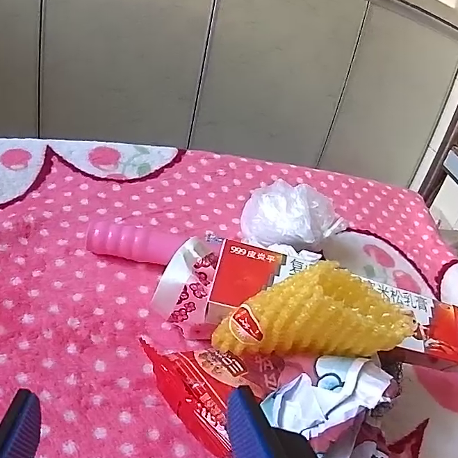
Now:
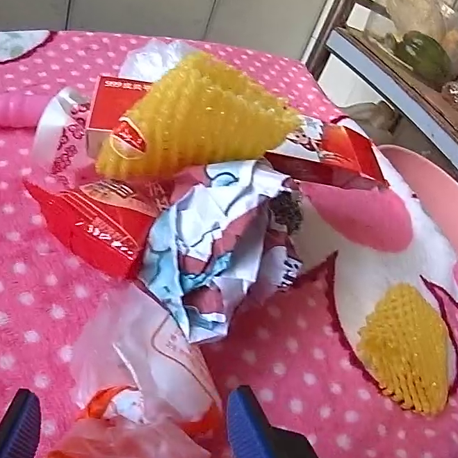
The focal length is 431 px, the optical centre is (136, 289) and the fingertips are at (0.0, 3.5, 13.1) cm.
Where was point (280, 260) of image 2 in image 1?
[368, 454]
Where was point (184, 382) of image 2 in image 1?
out of view
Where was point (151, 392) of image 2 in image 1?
out of view
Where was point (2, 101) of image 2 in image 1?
[127, 234]
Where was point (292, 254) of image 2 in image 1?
[381, 446]
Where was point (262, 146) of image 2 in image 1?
[372, 349]
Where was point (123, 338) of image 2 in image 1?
out of view
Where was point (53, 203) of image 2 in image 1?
[166, 369]
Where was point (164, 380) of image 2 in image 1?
out of view
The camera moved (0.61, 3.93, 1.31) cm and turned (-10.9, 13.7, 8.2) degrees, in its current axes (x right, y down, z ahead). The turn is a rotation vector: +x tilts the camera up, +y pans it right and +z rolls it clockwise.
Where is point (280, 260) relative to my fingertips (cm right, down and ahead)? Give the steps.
Match in image 1: (368, 454)
Lens distortion: too large to triangulate
Depth ~ 17.6 cm
Right of the camera ~ 6.2 cm
Down from the camera ~ -1.2 cm
Offset = (right, down, depth) - fingertips = (6.2, -1.2, 17.6) - (0.0, 3.5, 13.1) = (6.2, -4.7, 4.5) cm
Is that point where the fingertips would close? no
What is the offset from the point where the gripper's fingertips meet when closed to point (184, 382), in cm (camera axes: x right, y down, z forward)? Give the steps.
Match in image 1: out of view, so can't triangulate
Depth ~ 14.6 cm
Right of the camera = (x - centre x) * depth / focal length = (184 - 136) * 14.6 / 431 = 1.6 cm
Down from the camera = (y - centre y) * depth / focal length = (382 - 289) * 14.6 / 431 = 3.2 cm
Offset = (right, down, depth) - fingertips = (1.6, 3.2, 14.6) - (0.0, 3.5, 13.1) = (1.6, -0.3, 1.5) cm
Is that point where the fingertips would close? no
